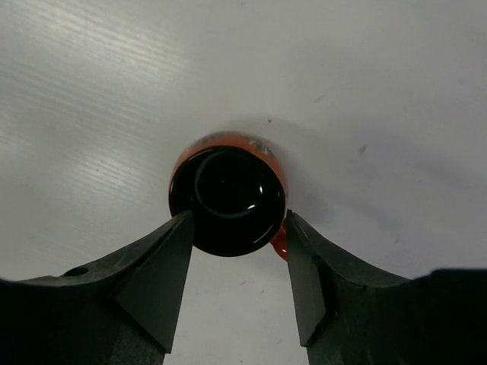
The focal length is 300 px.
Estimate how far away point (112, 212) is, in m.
0.245
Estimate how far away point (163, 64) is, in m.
0.216
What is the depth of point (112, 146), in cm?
23.0
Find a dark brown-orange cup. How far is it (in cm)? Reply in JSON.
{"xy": [229, 179], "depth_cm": 20.6}
